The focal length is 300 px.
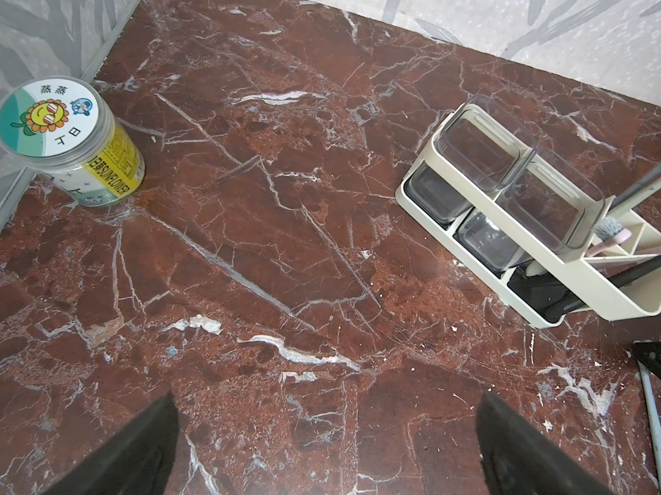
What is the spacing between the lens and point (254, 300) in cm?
31.1

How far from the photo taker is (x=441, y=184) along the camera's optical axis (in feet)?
1.14

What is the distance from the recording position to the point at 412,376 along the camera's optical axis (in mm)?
313

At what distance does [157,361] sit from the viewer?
0.28 metres

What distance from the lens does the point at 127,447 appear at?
0.07 metres

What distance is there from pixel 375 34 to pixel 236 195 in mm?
323

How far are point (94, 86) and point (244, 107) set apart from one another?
0.18 metres

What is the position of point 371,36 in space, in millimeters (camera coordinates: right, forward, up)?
(61, 449, 300)

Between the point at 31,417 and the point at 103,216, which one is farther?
the point at 103,216

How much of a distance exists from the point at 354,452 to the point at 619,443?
287mm

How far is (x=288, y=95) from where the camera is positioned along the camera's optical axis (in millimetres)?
395

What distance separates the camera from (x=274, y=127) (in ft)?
1.24

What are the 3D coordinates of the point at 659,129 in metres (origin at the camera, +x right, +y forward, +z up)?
(0.526, 0.483, 0.177)

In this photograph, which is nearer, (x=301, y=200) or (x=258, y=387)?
(x=258, y=387)

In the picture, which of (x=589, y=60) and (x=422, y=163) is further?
(x=589, y=60)

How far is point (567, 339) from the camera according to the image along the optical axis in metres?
0.35

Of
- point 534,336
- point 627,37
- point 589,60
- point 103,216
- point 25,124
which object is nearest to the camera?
point 25,124

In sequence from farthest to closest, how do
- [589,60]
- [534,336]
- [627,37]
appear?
[589,60], [627,37], [534,336]

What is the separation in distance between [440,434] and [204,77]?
1.559 ft

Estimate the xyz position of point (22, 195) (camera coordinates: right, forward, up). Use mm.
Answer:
(-322, 306, 52)

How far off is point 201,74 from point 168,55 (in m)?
0.05

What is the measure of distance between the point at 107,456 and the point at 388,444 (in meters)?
0.28

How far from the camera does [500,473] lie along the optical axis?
84mm
